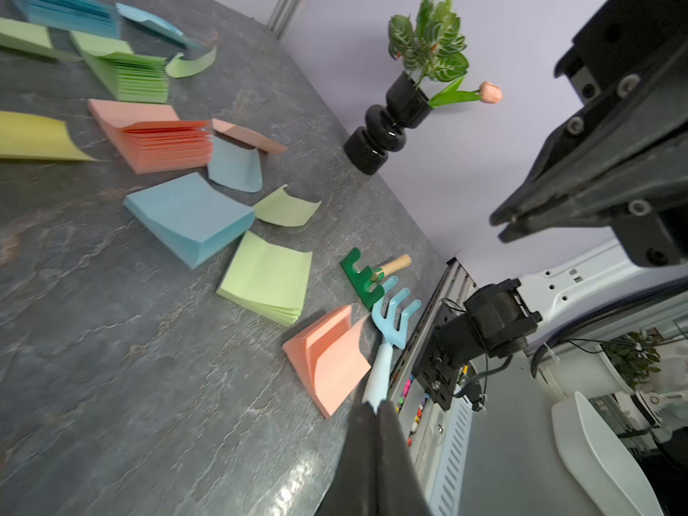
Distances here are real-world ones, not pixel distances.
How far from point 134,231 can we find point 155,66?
19.4 centimetres

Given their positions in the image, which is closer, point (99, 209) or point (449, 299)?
point (99, 209)

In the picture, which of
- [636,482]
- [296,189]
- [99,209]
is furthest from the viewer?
[636,482]

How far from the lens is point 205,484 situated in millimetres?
196

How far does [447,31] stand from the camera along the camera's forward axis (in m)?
0.454

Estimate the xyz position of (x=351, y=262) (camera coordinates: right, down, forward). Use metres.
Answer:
(0.012, 0.005, 0.390)

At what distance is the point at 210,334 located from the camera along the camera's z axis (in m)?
0.248

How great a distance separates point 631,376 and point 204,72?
0.980m

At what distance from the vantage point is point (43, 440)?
6.58 inches

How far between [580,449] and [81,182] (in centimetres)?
76.3

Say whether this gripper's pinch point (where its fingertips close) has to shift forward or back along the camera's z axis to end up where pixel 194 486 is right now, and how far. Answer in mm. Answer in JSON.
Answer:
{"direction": "forward", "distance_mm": 97}

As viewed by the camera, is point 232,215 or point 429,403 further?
point 429,403

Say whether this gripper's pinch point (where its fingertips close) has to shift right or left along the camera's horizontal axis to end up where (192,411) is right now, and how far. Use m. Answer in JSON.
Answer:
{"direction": "left", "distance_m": 0.112}

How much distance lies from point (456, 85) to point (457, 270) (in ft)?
1.229

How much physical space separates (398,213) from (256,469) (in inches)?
19.85

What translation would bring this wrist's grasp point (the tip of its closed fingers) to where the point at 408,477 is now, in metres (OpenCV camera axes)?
(0.007, -0.004, -0.032)

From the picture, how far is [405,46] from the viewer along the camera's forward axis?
1.645 feet

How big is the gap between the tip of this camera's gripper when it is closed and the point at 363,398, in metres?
0.219

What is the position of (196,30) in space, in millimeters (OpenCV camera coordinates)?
(-238, -348, 489)

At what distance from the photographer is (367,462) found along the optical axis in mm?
69

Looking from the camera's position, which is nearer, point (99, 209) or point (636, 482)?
point (99, 209)

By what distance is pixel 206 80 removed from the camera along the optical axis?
43.3 centimetres

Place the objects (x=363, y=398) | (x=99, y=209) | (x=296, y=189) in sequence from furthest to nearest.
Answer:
(x=296, y=189) > (x=363, y=398) > (x=99, y=209)

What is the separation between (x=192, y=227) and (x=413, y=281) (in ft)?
1.196

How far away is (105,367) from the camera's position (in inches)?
7.78

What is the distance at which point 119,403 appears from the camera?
7.58 inches

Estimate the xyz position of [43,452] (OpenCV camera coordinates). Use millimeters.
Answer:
(-156, 95, 165)
